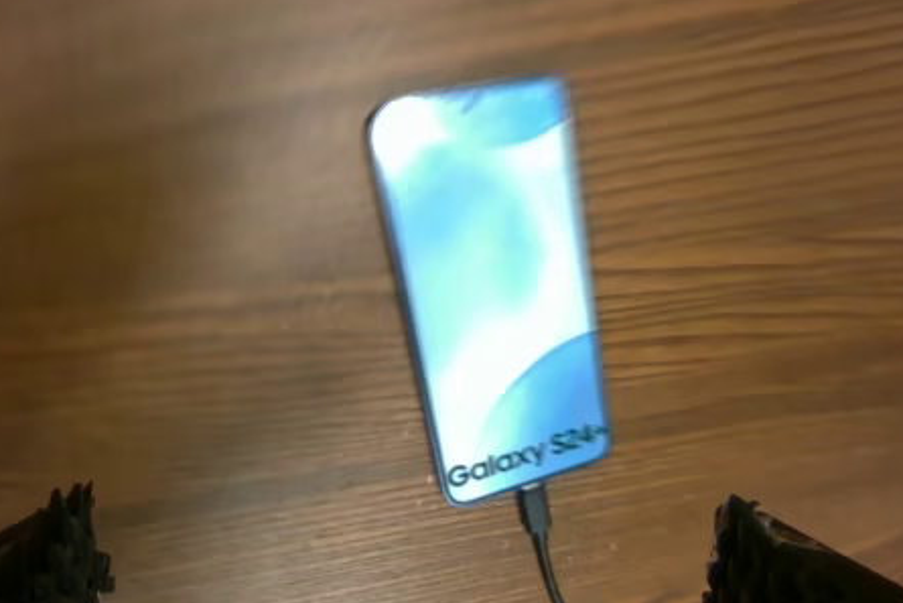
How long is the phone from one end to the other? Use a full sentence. The true length of the phone, not its pixel size, is 15.8 cm.
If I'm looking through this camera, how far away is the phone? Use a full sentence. Looking through the camera, the phone is about 23.9 cm away.
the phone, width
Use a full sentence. The true width of the phone is 7.6 cm.
